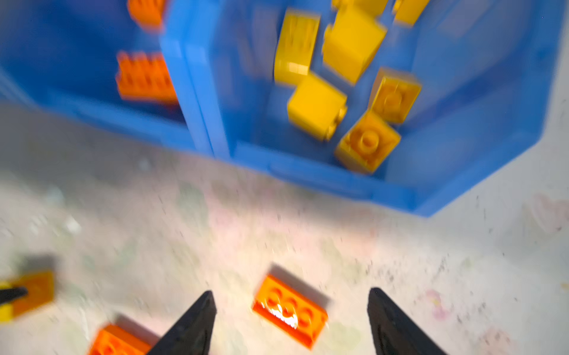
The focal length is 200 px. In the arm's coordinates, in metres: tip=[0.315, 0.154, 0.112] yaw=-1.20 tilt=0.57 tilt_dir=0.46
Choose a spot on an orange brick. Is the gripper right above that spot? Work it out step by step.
Orange brick: at (281, 305)
Going straight down, the gripper lands at: (293, 249)
Gap right in the picture ~ -0.011 m
Gap up in the picture ~ -0.044 m
Picture right, in the arm's axes = (cos(yaw), sin(yaw)) = (cos(-1.20), sin(-1.20)) = (0.362, -0.932)
Picture up, in the arm's axes = (-sin(yaw), cos(yaw)) = (0.932, 0.362)
Move = gap right * picture right + gap up * picture up = -0.011 * (0.362, -0.932) + (-0.044) * (0.932, 0.362) = (-0.045, -0.006) m
Target = tip + move = (0.315, 0.154) + (-0.045, -0.006) = (0.270, 0.148) m
Distance to move = sqrt((-0.045)**2 + (-0.006)**2) = 0.045 m
Lined up (within 0.02 m)? 0.045 >= 0.02, so no
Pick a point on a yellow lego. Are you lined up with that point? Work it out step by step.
Yellow lego: at (317, 107)
Going straight down, the gripper lands at: (293, 249)
Gap right in the picture ~ 0.021 m
Gap up in the picture ~ 0.116 m
Picture right, in the arm's axes = (cos(yaw), sin(yaw)) = (cos(-1.20), sin(-1.20)) = (0.362, -0.932)
Picture up, in the arm's axes = (-sin(yaw), cos(yaw)) = (0.932, 0.362)
Move = gap right * picture right + gap up * picture up = 0.021 * (0.362, -0.932) + 0.116 * (0.932, 0.362) = (0.116, 0.022) m
Target = tip + move = (0.315, 0.154) + (0.116, 0.022) = (0.431, 0.176) m
Distance to move = sqrt(0.116**2 + 0.022**2) = 0.118 m
Lined up (within 0.02 m)? 0.118 >= 0.02, so no
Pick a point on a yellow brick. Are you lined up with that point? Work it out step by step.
Yellow brick: at (354, 37)
Going straight down, the gripper lands at: (293, 249)
Gap right in the picture ~ 0.053 m
Gap up in the picture ~ 0.174 m
Picture right, in the arm's axes = (cos(yaw), sin(yaw)) = (cos(-1.20), sin(-1.20)) = (0.362, -0.932)
Picture up, in the arm's axes = (-sin(yaw), cos(yaw)) = (0.932, 0.362)
Move = gap right * picture right + gap up * picture up = 0.053 * (0.362, -0.932) + 0.174 * (0.932, 0.362) = (0.181, 0.014) m
Target = tip + move = (0.315, 0.154) + (0.181, 0.014) = (0.496, 0.168) m
Distance to move = sqrt(0.181**2 + 0.014**2) = 0.182 m
Lined up (within 0.02 m)? 0.182 >= 0.02, so no
